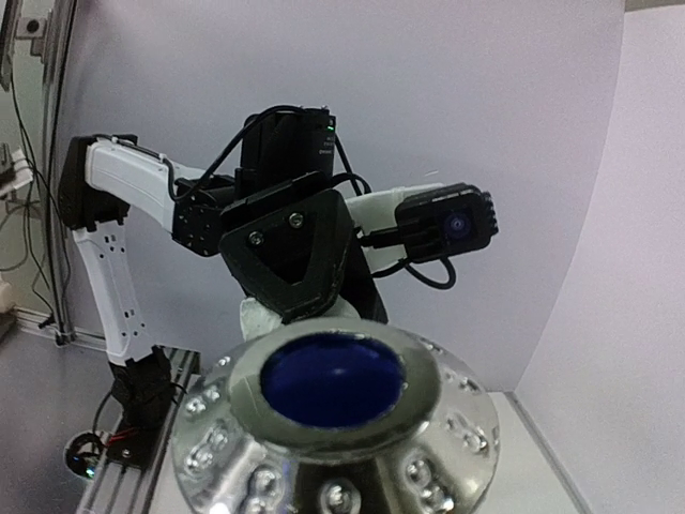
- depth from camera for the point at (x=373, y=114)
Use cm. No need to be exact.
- Roughly 57 cm.
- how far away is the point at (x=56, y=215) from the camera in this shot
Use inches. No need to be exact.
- Approximately 22 in.
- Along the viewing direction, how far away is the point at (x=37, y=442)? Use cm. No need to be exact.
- 40 cm, roughly.
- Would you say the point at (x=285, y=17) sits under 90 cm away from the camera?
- Yes.
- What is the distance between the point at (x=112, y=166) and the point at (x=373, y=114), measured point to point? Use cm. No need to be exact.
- roughly 40 cm
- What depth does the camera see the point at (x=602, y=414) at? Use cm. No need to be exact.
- 53 cm.
